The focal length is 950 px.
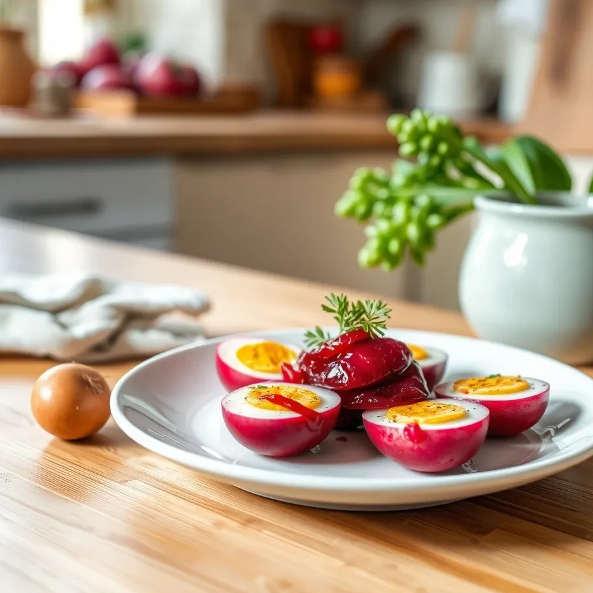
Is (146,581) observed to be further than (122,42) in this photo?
No

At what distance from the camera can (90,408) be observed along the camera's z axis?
2.06 ft

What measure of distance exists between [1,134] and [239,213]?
2.30 ft

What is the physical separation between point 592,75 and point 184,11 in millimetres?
1555

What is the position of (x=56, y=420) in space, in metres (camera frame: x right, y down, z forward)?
(-0.16, 0.08, 0.62)

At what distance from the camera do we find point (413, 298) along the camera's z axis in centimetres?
308

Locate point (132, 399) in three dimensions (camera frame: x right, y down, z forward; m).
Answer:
(-0.10, 0.07, 0.61)

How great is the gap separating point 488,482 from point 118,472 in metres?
0.24

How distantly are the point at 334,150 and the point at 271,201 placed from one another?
251 mm

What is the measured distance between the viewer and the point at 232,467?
18.8 inches

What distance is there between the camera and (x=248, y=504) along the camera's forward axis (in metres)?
0.54

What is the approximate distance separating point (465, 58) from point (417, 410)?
2.96m

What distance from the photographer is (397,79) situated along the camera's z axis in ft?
12.4

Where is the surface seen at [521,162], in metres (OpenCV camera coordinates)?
(0.22, -0.13, 0.93)

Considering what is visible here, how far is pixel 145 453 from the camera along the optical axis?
2.05 ft

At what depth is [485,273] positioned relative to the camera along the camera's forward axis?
85 centimetres

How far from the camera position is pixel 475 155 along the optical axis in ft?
2.88

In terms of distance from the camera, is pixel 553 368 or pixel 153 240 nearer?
pixel 553 368

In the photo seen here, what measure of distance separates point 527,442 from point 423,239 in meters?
0.35

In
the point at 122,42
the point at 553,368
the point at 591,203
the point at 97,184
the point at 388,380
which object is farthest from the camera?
the point at 122,42

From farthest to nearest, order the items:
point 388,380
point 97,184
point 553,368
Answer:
point 97,184 → point 553,368 → point 388,380

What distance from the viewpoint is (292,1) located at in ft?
12.0

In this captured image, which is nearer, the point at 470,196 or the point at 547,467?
the point at 547,467
